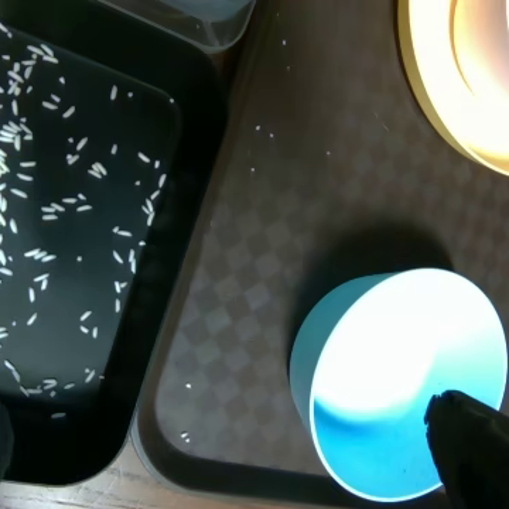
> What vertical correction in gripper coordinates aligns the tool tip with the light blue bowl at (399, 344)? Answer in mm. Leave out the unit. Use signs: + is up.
-95
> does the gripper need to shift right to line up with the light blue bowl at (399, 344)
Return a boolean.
True
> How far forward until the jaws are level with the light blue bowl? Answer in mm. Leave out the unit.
151
